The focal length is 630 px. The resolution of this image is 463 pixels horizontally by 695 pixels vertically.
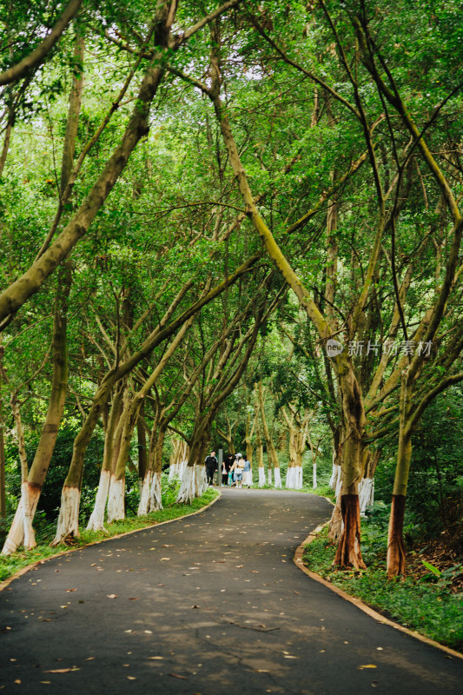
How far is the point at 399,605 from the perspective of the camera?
751cm

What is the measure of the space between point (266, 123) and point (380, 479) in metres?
8.65

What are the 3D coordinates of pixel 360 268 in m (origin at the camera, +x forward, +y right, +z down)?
(12.48, 2.55, -1.57)

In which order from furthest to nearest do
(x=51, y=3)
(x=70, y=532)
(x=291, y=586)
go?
(x=70, y=532), (x=291, y=586), (x=51, y=3)

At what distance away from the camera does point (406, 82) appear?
11305 millimetres

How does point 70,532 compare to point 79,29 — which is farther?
point 70,532

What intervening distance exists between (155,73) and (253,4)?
2.54 metres

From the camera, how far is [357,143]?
39.1 ft

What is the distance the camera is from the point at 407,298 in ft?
51.6

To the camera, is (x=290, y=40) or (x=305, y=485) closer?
(x=290, y=40)

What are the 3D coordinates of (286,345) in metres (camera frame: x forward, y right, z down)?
(35.28, 3.05, -0.12)

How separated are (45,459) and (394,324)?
7943 millimetres

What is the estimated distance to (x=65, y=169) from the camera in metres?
9.57

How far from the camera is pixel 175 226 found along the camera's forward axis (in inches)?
586

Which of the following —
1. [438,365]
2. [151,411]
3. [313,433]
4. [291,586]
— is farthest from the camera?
[313,433]

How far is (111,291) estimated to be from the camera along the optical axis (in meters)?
14.5

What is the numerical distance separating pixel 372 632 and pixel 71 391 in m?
12.7

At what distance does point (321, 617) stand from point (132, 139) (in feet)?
20.9

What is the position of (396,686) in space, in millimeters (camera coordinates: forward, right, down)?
(4574, 1192, 2451)

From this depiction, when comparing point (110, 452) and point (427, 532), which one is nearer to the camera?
point (427, 532)

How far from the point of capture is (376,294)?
13469mm

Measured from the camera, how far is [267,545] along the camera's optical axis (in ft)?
43.9

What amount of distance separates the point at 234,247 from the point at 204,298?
235 centimetres
